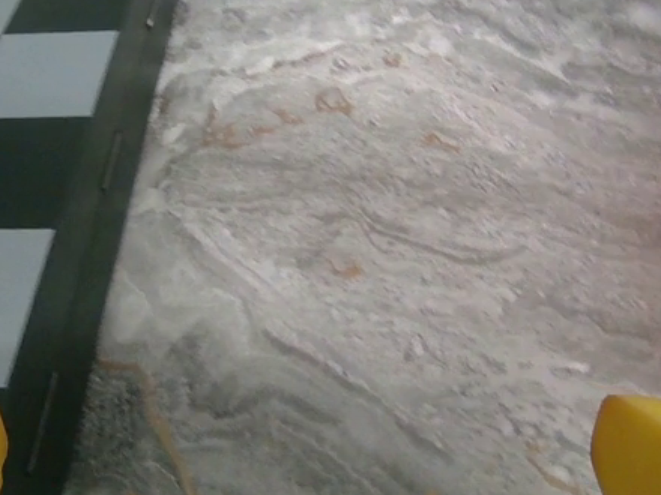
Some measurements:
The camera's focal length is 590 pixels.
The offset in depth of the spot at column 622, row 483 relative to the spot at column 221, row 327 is -7.9 centimetres.
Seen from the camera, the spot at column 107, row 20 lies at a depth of 18.7 centimetres.
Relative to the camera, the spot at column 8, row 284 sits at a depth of 13.1 centimetres.
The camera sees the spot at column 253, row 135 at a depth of 21.3 centimetres.
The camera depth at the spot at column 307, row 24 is 25.0 centimetres.
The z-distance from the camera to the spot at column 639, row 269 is 18.2 centimetres.
